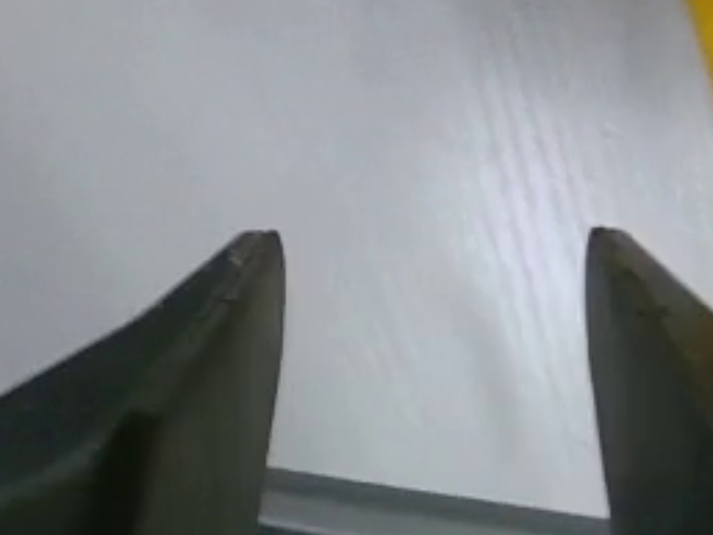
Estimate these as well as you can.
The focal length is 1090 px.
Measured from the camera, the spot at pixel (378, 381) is 245 mm away.
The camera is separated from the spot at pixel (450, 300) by 213 mm.
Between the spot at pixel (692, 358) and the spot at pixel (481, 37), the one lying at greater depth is the spot at pixel (481, 37).
